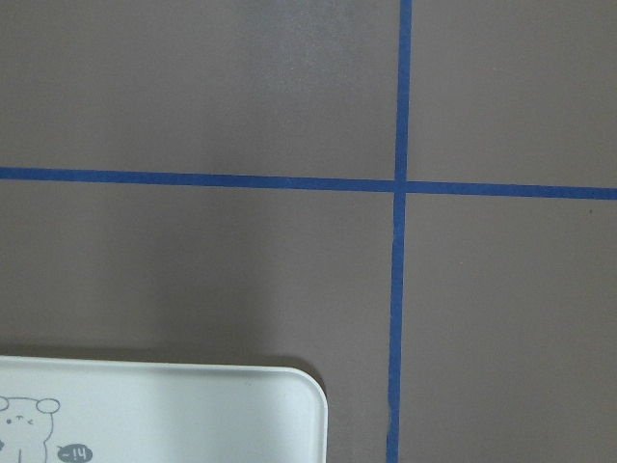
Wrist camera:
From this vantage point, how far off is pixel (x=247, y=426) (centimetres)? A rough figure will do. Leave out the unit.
36
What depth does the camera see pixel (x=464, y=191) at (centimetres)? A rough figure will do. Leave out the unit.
37
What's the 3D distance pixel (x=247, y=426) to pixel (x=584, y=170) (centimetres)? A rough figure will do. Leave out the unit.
35
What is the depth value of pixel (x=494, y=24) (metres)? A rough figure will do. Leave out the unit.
0.38
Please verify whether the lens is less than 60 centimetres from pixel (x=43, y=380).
yes
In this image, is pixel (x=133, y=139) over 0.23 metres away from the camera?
yes
